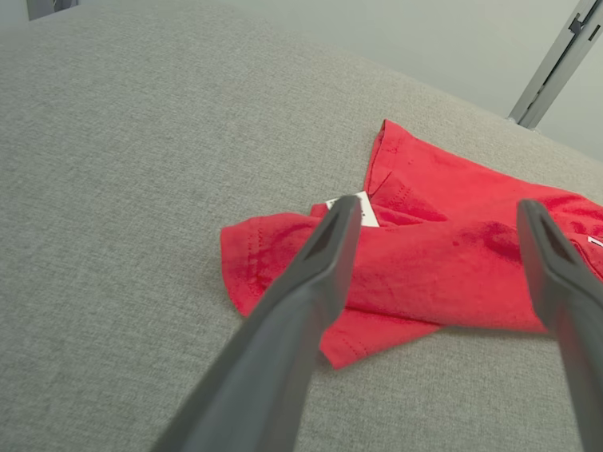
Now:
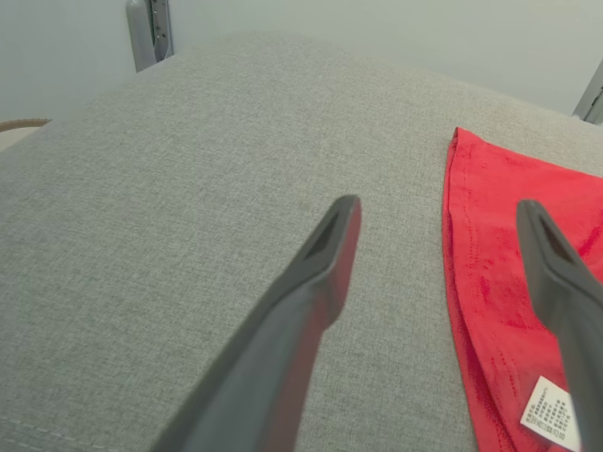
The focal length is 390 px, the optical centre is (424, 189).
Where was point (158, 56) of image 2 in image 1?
[58, 8]
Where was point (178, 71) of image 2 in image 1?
[65, 28]
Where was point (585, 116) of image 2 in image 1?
[519, 120]
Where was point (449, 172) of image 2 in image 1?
[371, 167]
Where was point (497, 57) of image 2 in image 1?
[439, 52]
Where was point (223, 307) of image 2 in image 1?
[81, 312]
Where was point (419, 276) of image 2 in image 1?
hidden
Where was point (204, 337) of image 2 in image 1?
[54, 347]
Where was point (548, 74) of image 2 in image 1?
[487, 74]
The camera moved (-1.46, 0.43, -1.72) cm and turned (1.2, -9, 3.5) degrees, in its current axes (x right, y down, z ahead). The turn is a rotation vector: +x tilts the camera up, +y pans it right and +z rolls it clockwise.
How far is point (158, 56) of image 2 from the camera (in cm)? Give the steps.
In image 1: (58, 8)
Lens distortion: too large to triangulate
Depth ≈ 94.3 cm
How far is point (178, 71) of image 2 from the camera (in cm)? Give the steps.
In image 1: (65, 28)
Lens distortion: too large to triangulate
Depth ≈ 37.9 cm
